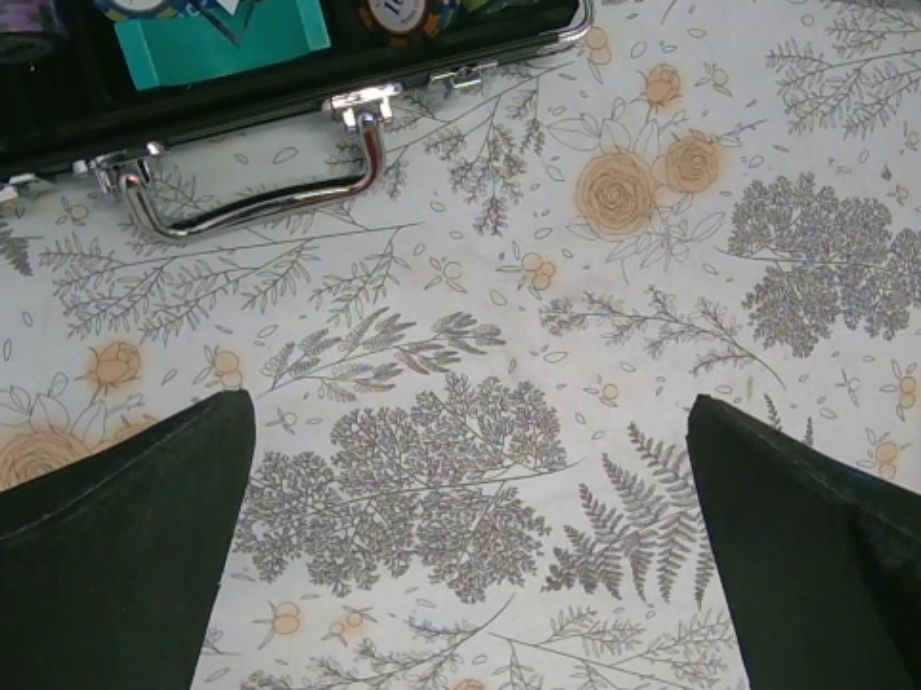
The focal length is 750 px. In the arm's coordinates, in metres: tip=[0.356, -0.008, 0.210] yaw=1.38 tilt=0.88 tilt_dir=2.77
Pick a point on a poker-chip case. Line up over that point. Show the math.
Poker-chip case: pixel (54, 119)
Going straight down, the gripper lands at: (388, 354)
Gap right in the image ≈ -0.131 m
Gap up in the image ≈ 0.092 m
Image right, in the arm's axes = (cos(yaw), sin(yaw)) = (cos(1.38), sin(1.38)) = (0.190, 0.982)
Image up, in the arm's axes = (-sin(yaw), cos(yaw)) = (-0.982, 0.190)
Move = gap right × image right + gap up × image up = -0.131 × (0.190, 0.982) + 0.092 × (-0.982, 0.190) = (-0.115, -0.111) m
New position = tip + move = (0.356, -0.008) + (-0.115, -0.111) = (0.241, -0.119) m
Distance to move = √((-0.115)² + (-0.111)²) = 0.160 m
Lined up already (within 0.02 m)? 0.160 ≥ 0.02, so no
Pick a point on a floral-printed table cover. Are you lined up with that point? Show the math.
Floral-printed table cover: pixel (792, 182)
Going straight down, the gripper lands at: (388, 354)
Gap right in the image ≈ 0.196 m
Gap up in the image ≈ 0.084 m
Image right, in the arm's axes = (cos(yaw), sin(yaw)) = (cos(1.38), sin(1.38)) = (0.190, 0.982)
Image up, in the arm's axes = (-sin(yaw), cos(yaw)) = (-0.982, 0.190)
Move = gap right × image right + gap up × image up = 0.196 × (0.190, 0.982) + 0.084 × (-0.982, 0.190) = (-0.045, 0.208) m
New position = tip + move = (0.356, -0.008) + (-0.045, 0.208) = (0.311, 0.200) m
Distance to move = √((-0.045)² + 0.208²) = 0.213 m
Lined up (within 0.02 m)? 0.213 ≥ 0.02, so no
